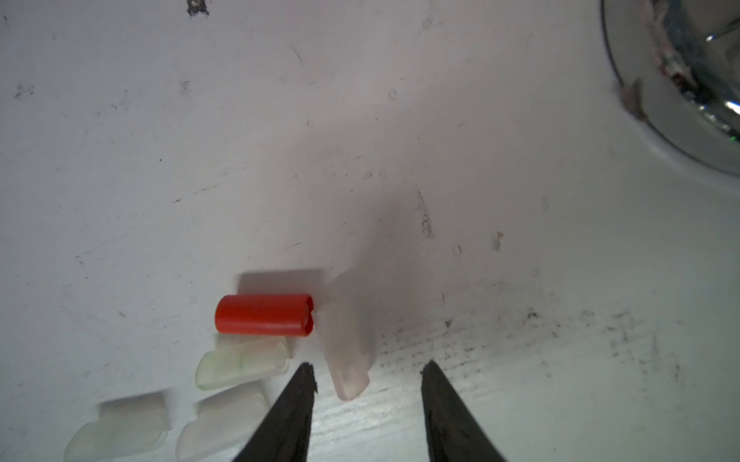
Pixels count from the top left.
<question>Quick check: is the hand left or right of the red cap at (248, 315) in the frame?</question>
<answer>right</answer>
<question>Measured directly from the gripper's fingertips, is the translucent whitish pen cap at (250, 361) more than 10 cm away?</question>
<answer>no</answer>
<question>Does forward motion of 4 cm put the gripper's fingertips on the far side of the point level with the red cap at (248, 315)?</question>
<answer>yes</answer>
